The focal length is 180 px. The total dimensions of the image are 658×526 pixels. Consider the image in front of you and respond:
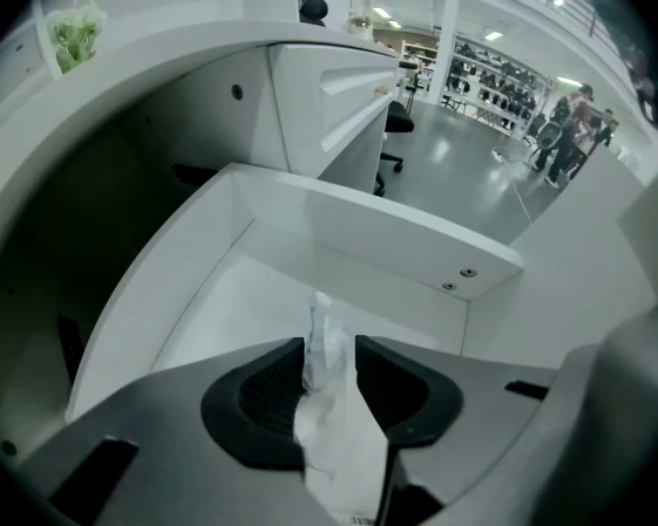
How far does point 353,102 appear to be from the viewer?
207mm

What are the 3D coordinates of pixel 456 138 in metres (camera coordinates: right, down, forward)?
(1.575, -1.523, 1.597)

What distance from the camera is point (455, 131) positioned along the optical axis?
5.596ft

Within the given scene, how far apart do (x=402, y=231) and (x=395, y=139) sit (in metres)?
1.863

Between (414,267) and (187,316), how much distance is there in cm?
24.8

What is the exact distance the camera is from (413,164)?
1.244 meters

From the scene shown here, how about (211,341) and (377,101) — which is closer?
(211,341)

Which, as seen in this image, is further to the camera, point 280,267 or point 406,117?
point 406,117

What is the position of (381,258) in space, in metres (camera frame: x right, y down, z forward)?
(0.053, -0.005, 0.174)

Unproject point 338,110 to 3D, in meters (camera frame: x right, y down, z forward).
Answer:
(0.012, -0.196, 0.183)

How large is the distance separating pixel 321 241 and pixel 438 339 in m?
0.160

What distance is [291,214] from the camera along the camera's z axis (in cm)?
18.3

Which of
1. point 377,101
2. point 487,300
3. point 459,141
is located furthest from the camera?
point 459,141

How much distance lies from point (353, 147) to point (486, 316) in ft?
2.493

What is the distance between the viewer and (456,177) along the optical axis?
1.201 metres

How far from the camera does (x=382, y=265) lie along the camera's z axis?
18.2 cm

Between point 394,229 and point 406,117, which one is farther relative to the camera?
point 406,117

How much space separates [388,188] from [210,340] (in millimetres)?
1228

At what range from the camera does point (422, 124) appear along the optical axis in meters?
1.720

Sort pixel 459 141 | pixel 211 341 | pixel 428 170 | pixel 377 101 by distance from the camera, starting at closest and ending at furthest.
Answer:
pixel 211 341, pixel 377 101, pixel 428 170, pixel 459 141

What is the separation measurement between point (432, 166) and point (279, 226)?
159.2cm

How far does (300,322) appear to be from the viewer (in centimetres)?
16.5

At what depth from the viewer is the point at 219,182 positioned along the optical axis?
154 mm
